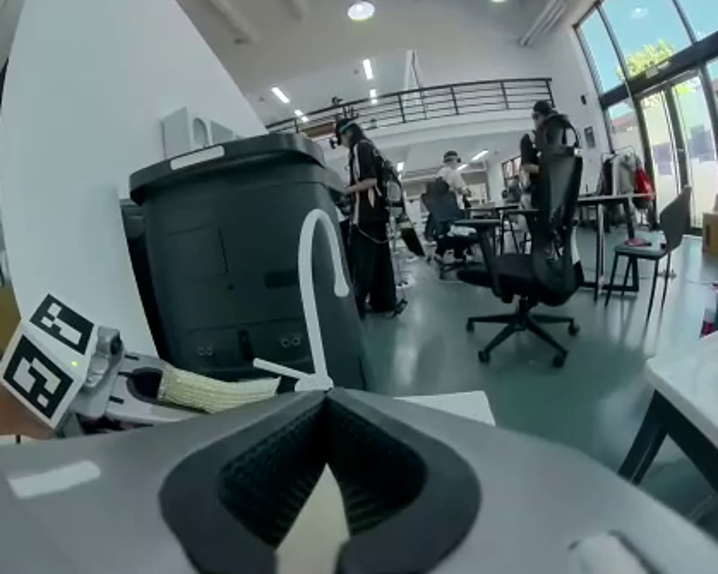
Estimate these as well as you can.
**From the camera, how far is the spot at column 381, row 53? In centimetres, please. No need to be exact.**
426 centimetres from the camera.

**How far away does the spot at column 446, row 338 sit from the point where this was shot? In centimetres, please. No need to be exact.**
Roughly 165 centimetres from the viewpoint.

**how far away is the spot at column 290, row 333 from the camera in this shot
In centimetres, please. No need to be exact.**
I'd say 60 centimetres.

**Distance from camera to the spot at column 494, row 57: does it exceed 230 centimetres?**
yes

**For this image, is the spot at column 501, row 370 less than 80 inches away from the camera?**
yes

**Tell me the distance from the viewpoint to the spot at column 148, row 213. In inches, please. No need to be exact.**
Its depth is about 20 inches.

